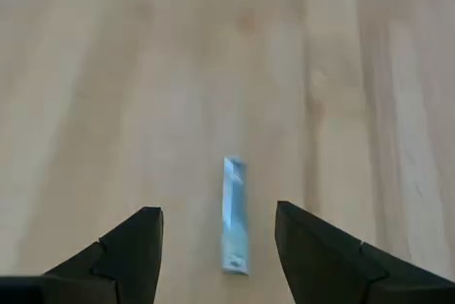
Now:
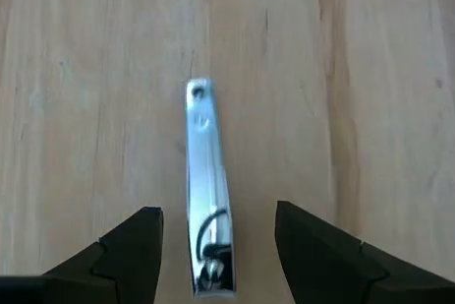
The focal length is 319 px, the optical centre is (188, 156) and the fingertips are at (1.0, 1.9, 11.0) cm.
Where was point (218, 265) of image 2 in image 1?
[241, 260]
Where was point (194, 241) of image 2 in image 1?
[224, 249]
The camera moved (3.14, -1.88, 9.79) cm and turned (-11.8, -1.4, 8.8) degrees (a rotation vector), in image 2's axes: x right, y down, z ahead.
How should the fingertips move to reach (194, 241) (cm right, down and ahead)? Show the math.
In image 1: (224, 249)
Lens distortion: small
Corrected for the turn = (224, 249) rotated by (11.8, 1.4, -8.8) degrees = (239, 174)
Parallax in y = 174 - 241 = -67 px
Pixels from centre = 174 - 156 = 18 px
Depth = (focal length * move down - pixels from centre * move ahead) / parallax = (319 * (-1.88) - 18 * 9.79) / (-67) = (-599.72 - 176.22) / (-67) = -775.94 / (-67) = 11.6 cm
Right of the camera = (x - centre x) * depth / focal length = (194 - 188) * 11.6 / 319 = 0.2 cm
Down from the camera = (y - centre y) * depth / focal length = (241 - 156) * 11.6 / 319 = 3.1 cm
Offset = (right, down, depth) - fingertips = (0.2, 3.1, 11.6) - (1.0, 1.9, 11.0) = (-0.8, 1.2, 0.6) cm
If I closed now, would that point be between the fingertips? maybe
